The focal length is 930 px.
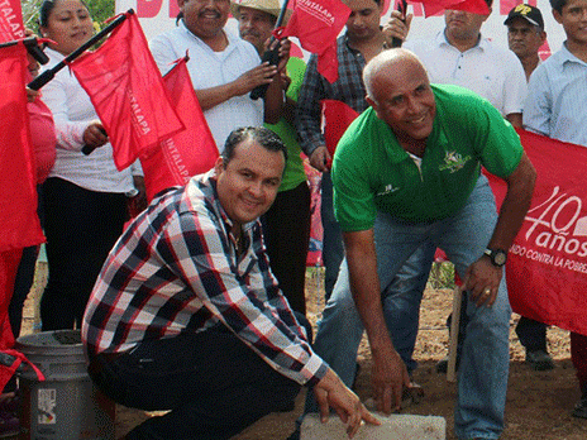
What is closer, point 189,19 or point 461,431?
point 461,431

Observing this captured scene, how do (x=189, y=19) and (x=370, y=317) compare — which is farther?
(x=189, y=19)

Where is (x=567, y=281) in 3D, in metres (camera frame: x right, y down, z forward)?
(1.52, 0.34, 5.14)

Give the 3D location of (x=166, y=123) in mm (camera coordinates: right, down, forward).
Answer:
(-684, -521, 5017)

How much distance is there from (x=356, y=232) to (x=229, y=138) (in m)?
0.65

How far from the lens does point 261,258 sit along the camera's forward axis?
4.10 metres

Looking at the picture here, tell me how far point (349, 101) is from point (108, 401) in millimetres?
2387

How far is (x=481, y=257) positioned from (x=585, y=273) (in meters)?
1.37

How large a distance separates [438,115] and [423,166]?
23 cm

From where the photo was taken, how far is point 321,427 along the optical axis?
12.1 feet

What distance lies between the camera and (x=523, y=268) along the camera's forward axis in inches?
206

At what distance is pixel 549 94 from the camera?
5.38 meters

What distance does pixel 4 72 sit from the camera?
415 cm

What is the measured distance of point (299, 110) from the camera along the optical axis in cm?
556

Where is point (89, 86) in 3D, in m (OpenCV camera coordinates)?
(-1.08, -0.71, 4.93)

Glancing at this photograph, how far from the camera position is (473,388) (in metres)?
4.11

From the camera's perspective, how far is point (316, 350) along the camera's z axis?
4180 mm

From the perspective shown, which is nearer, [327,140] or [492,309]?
[492,309]

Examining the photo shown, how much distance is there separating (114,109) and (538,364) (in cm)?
304

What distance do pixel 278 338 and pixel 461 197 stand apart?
47.4 inches

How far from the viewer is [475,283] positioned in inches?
157
